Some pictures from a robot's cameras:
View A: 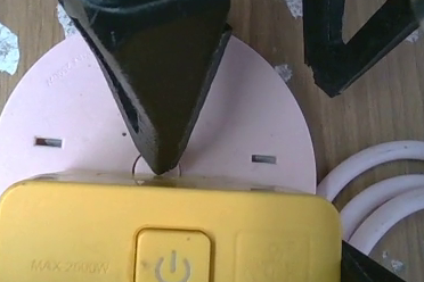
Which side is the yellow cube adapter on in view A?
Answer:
Left
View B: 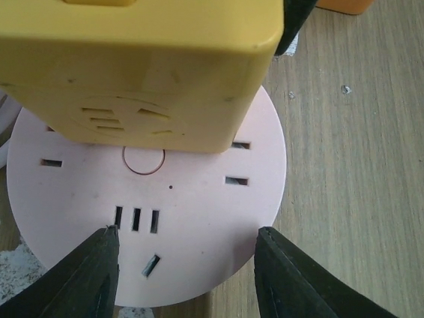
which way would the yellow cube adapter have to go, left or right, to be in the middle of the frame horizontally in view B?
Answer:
Right
